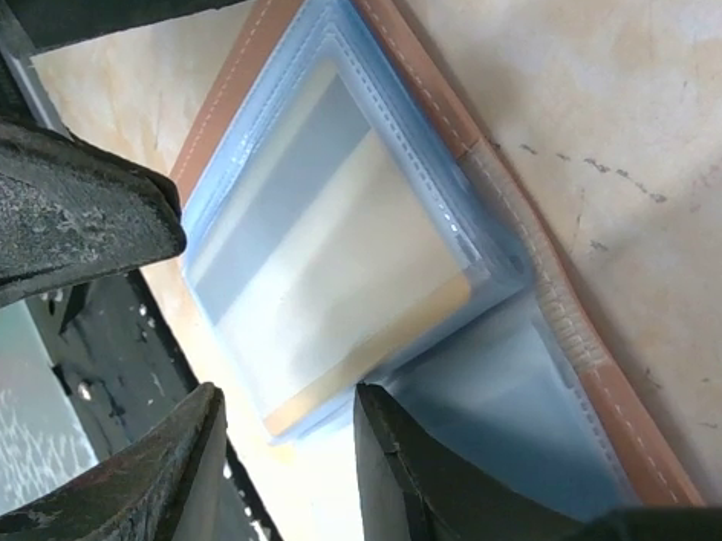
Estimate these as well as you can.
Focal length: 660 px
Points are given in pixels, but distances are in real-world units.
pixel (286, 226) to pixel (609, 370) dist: 0.076 m
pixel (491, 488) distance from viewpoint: 0.087 m
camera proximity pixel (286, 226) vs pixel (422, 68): Pixel (422, 68)
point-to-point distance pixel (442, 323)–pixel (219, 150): 0.082 m
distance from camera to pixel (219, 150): 0.172 m
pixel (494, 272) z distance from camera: 0.118 m
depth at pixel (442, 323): 0.125 m
